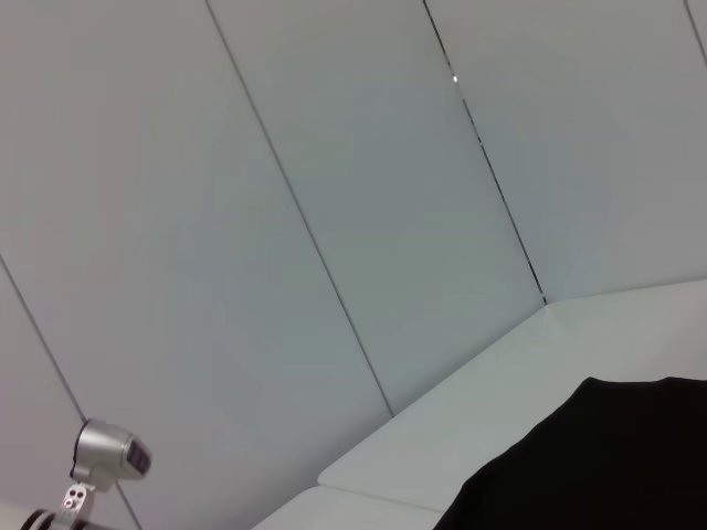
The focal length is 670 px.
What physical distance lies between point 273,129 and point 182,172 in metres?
0.16

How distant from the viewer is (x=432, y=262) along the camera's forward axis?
1.14 metres

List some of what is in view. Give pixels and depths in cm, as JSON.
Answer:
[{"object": "grey panelled wall", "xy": [330, 199], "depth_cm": 104.5}]

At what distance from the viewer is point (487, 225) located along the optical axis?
47.26 inches

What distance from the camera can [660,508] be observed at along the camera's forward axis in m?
0.55

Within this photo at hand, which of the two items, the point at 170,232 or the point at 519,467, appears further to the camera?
the point at 170,232

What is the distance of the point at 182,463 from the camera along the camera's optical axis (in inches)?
35.68

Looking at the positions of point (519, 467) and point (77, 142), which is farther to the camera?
point (77, 142)

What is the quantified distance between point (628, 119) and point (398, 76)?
1.206 feet

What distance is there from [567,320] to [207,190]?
2.045ft

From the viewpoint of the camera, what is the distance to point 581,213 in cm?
112.0

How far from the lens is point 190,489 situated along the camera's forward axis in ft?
2.98

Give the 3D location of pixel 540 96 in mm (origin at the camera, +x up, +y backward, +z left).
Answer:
(273, -1077, -289)

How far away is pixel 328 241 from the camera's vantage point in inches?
40.91

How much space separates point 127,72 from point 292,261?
0.34 meters

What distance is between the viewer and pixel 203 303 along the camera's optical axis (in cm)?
93.5

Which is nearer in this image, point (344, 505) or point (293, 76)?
point (344, 505)

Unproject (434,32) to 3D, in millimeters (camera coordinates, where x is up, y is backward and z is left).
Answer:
(404, -1157, -129)
